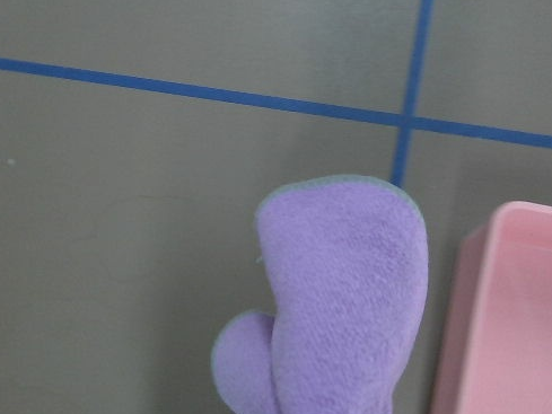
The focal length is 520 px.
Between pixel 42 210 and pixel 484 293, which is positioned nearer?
pixel 484 293

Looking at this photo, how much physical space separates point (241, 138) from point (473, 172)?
0.185 meters

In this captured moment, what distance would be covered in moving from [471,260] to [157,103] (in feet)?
0.895

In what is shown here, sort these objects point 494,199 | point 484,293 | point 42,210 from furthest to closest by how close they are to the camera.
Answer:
point 42,210
point 494,199
point 484,293

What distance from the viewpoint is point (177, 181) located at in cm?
42.3

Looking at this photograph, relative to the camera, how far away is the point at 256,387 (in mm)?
195

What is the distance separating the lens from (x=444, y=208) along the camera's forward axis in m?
0.402

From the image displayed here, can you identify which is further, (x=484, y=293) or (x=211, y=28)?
(x=211, y=28)

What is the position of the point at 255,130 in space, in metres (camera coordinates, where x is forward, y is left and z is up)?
(0.423, 0.016, 0.062)

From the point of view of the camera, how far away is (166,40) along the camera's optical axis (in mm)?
441

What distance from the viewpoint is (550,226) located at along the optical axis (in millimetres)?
324

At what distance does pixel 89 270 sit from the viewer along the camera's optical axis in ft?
1.372

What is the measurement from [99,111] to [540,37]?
36.4 centimetres

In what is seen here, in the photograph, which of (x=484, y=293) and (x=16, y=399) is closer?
(x=484, y=293)

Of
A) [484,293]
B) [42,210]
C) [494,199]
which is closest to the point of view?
[484,293]

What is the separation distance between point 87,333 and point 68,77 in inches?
8.40

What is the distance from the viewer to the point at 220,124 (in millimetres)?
426

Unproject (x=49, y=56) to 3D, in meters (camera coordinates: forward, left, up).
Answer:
(0.447, 0.194, 0.129)

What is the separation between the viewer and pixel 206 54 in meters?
0.436

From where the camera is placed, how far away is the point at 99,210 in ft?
1.393

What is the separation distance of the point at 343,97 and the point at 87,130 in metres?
0.213

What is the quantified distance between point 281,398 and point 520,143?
31.6 cm

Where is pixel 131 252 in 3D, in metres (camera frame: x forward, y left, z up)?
(0.418, 0.115, -0.036)
